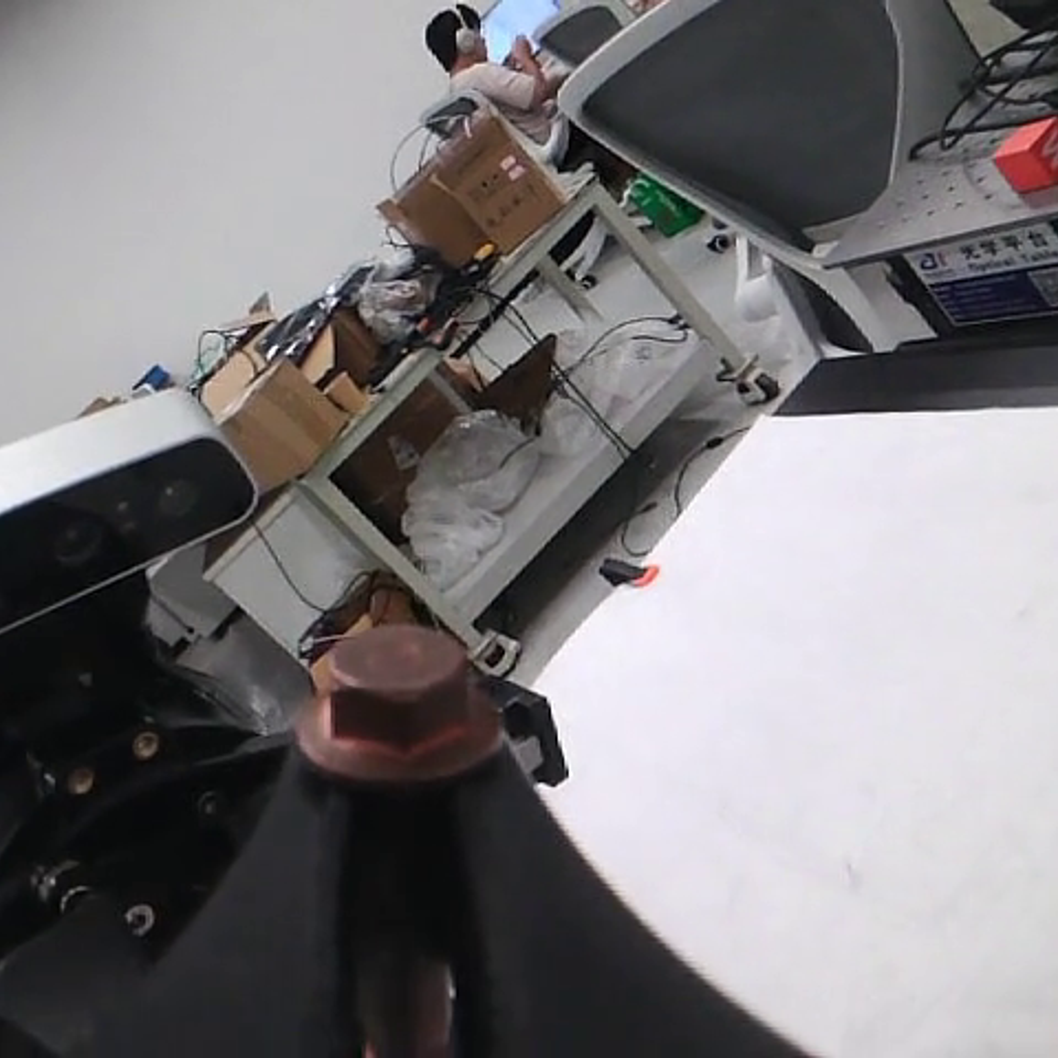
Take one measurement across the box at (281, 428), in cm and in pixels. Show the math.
Real size ~ 22.0 cm
Opposite edges: (245, 386), (313, 464)
Size in the image = sqrt((313 - 245)**2 + (464 - 386)**2) = 103 px
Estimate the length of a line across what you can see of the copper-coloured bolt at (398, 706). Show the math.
Real size ~ 1.5 cm
Opposite edges: (398, 627), (398, 781)
Size in the image = 781 - 627 = 154 px
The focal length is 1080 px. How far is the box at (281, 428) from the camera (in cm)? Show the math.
Distance from the camera = focal length * real size / size in the image = 1080 * 22.0 / 103 = 230.7 cm
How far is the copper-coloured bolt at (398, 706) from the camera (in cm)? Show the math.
Distance from the camera = focal length * real size / size in the image = 1080 * 1.5 / 154 = 10.5 cm
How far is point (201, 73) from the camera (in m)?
4.20
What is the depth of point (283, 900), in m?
0.08
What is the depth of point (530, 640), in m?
2.48
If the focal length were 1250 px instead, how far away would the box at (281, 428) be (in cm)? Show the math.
Distance from the camera = focal length * real size / size in the image = 1250 * 22.0 / 103 = 267.0 cm
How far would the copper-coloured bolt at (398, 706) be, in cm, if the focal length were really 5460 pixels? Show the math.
Distance from the camera = focal length * real size / size in the image = 5460 * 1.5 / 154 = 53.2 cm
